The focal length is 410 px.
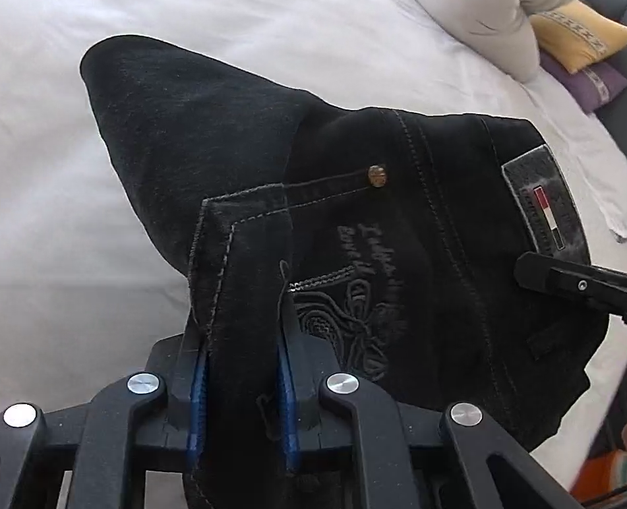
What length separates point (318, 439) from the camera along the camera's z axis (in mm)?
82

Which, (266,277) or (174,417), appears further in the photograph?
(266,277)

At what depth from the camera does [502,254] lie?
10.50 inches

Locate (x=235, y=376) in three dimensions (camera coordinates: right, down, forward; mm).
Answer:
(-21, 35, 111)

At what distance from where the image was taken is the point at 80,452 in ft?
0.201

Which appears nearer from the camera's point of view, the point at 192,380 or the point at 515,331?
the point at 192,380

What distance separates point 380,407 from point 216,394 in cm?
4.7

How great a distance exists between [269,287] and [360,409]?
5.3 centimetres

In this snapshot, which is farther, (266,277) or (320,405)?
(266,277)

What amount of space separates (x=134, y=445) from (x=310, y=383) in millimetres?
45

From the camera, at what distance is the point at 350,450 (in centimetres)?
8.2

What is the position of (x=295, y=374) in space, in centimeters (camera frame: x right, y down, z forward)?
(-0.4, 3.1, 10.1)

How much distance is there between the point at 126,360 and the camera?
204mm

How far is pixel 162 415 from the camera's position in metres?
0.084

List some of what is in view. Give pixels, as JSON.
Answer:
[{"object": "folded black pants", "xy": [386, 198]}, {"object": "yellow cushion", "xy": [583, 37]}]

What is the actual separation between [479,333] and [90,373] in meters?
0.225

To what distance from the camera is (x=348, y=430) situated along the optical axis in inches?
3.35

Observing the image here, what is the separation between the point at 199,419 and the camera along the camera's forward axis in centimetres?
8.7
